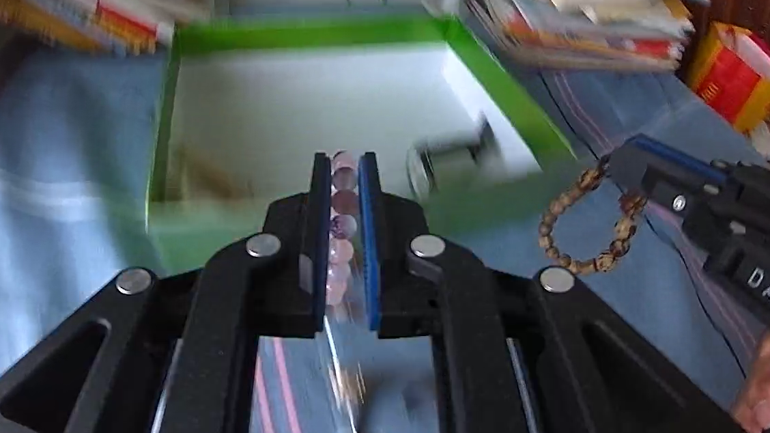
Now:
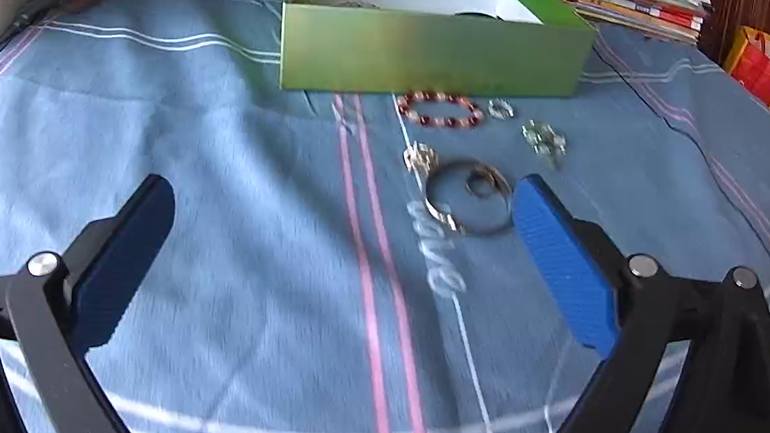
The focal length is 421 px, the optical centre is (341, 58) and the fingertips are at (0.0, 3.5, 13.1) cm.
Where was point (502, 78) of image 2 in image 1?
[454, 228]
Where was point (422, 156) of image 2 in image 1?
[353, 385]
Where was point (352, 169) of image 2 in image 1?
[269, 398]
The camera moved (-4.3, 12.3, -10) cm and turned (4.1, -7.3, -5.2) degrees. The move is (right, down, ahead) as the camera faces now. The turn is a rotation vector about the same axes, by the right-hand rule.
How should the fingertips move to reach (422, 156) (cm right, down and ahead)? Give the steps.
Same point in image 1: (353, 385)
Lens distortion: too large to triangulate
Depth by eye ~ 27.1 cm
Right of the camera ~ 5.4 cm
Down from the camera ~ 6.5 cm
From the fingertips = (right, down, depth) - fingertips = (5.4, 6.5, 27.1) - (0.0, 3.5, 13.1) = (5.4, 3.0, 14.0) cm
Between the fingers? no
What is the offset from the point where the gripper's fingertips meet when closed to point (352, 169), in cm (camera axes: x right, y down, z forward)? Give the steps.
Same point in image 1: (269, 398)
Lens distortion: too large to triangulate
Depth by eye ~ 26.0 cm
Right of the camera = (x - centre x) * depth / focal length = (352 - 341) * 26.0 / 421 = 0.7 cm
Down from the camera = (y - centre y) * depth / focal length = (169 - 58) * 26.0 / 421 = 6.9 cm
From the fingertips = (right, down, depth) - fingertips = (0.7, 6.9, 26.0) - (0.0, 3.5, 13.1) = (0.7, 3.4, 12.9) cm
Between the fingers? no
